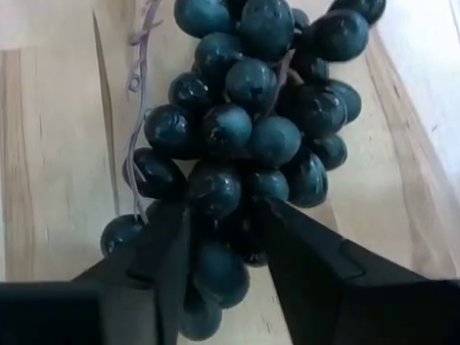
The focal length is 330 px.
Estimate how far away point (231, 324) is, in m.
0.12
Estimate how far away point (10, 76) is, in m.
0.14
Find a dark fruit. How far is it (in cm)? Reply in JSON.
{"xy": [200, 13], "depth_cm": 11.5}
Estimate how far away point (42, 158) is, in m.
0.14
